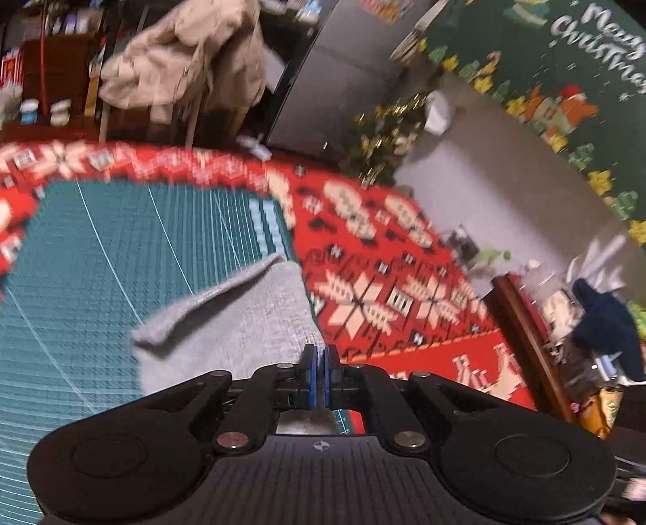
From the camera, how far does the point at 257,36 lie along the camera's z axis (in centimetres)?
70.4

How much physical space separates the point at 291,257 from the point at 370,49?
54.62 inches

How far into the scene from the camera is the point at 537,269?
0.578m

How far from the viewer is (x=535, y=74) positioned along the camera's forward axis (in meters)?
0.601

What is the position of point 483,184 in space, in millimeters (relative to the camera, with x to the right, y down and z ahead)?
(621, -380, 1004)

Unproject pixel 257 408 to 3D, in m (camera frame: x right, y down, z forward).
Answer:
(-0.017, 0.034, 0.075)

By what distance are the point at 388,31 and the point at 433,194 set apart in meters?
0.852

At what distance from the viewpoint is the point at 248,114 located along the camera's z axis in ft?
4.656

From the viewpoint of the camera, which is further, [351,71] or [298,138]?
[298,138]

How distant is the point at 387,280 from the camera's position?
37.1 centimetres

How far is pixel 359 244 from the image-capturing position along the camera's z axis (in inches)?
15.48

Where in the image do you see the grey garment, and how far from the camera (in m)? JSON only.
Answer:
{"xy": [242, 323], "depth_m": 0.238}

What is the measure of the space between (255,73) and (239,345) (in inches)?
40.05

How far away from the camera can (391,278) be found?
377mm

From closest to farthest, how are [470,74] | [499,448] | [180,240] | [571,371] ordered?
1. [499,448]
2. [180,240]
3. [571,371]
4. [470,74]

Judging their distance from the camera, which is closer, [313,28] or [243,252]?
[243,252]

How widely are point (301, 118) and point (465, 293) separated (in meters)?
1.323

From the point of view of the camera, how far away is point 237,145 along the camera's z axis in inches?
54.51
